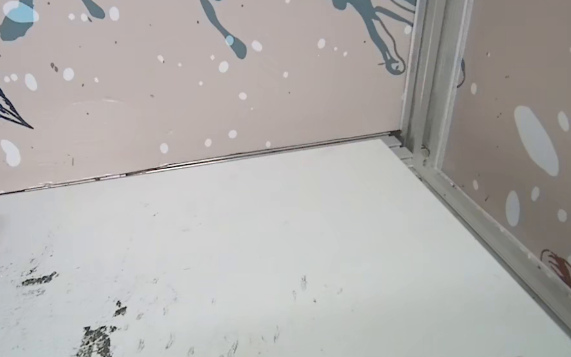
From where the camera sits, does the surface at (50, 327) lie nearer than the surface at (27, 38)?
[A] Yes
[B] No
[A]
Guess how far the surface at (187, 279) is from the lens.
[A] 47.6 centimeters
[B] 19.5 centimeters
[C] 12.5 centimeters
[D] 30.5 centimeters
[D]
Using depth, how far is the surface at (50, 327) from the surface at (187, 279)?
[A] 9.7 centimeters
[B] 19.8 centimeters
[A]
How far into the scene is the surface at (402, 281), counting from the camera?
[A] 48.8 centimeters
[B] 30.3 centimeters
[B]
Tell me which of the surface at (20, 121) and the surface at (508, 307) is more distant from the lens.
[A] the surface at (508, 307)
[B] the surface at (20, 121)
[B]
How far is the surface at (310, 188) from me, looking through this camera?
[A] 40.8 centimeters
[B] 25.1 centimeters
[A]
